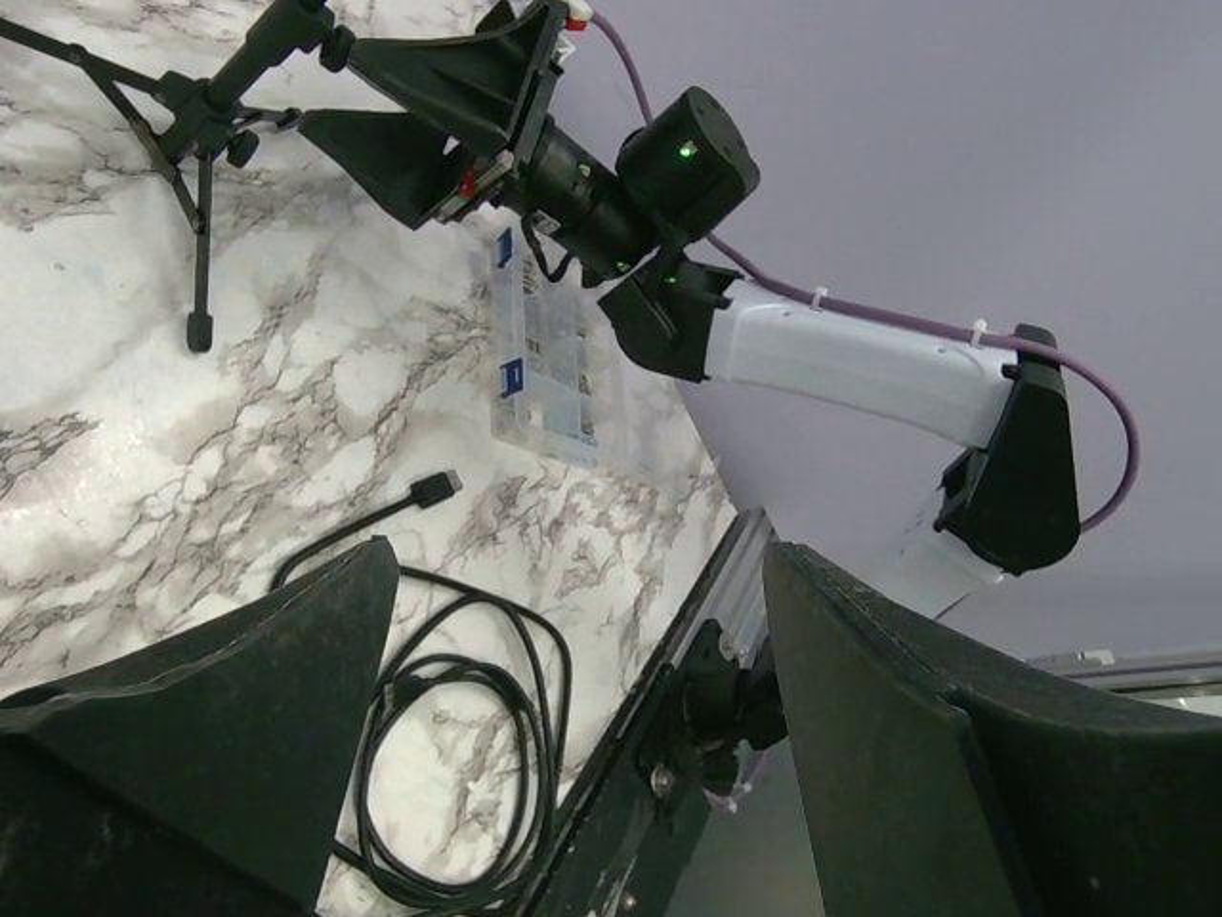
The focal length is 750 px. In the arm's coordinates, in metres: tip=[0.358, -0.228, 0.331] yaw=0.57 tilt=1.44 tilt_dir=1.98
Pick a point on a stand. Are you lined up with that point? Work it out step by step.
Stand: pixel (214, 123)
Going straight down, the gripper lands at: (46, 721)
Error right in the image ≈ -0.035 m, after correcting for the viewing angle (in raw pixels, the point is right of the landing spot)
Error up in the image ≈ 0.301 m
Image right, in the arm's axes = (cos(yaw), sin(yaw)) = (cos(0.57), sin(0.57)) = (0.842, 0.540)
Image up, in the arm's axes = (-sin(yaw), cos(yaw)) = (-0.540, 0.842)
Move = error right · image right + error up · image up = -0.035 · (0.842, 0.540) + 0.301 · (-0.540, 0.842) = (-0.192, 0.235) m
Target = tip + move = (0.358, -0.228) + (-0.192, 0.235) = (0.166, 0.007) m
Length of the move = √((-0.192)² + 0.235²) = 0.303 m
Lined up (within 0.02 m)? 0.303 ≥ 0.02, so no
